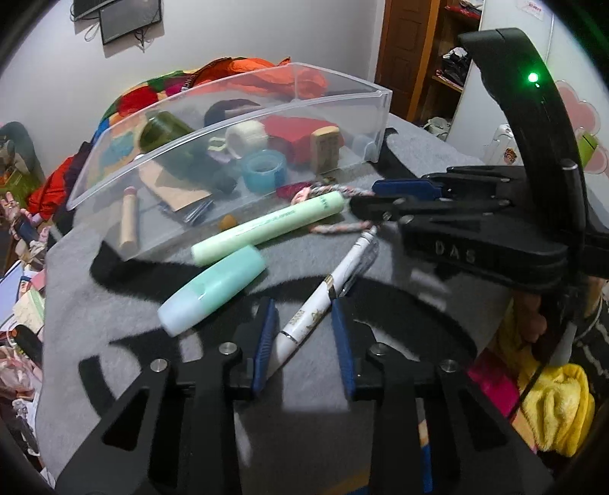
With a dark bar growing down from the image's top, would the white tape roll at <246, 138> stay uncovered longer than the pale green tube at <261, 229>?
no
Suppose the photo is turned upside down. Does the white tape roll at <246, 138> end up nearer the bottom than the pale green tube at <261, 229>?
yes
